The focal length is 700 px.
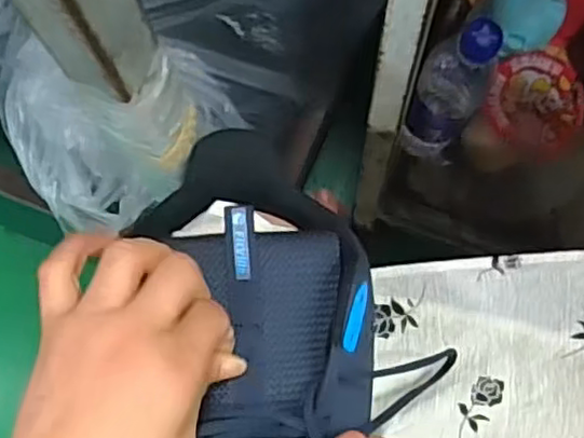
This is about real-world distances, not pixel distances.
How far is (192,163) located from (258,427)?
150 millimetres

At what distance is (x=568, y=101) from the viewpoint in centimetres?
66.4

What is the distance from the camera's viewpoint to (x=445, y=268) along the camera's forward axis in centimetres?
44.3

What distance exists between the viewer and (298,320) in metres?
0.357

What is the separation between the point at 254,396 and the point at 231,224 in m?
0.088

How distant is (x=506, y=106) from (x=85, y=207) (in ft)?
1.385

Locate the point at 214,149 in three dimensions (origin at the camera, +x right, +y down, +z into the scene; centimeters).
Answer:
(-4.3, -3.6, 39.1)

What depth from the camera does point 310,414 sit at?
0.342m

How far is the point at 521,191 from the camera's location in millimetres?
800

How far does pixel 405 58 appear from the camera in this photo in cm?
45.3

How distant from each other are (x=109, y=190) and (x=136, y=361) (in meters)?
0.476

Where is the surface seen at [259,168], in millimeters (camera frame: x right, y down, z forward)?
(-18, -26, 392)

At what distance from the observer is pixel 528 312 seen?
41.3cm

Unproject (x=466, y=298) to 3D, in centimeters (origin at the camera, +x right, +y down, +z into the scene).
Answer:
(10.7, 5.0, 43.1)

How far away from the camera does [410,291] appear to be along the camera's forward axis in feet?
1.467

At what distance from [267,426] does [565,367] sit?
0.584 ft

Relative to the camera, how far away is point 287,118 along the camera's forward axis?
2.622 ft

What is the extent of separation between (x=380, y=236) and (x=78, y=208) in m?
0.379
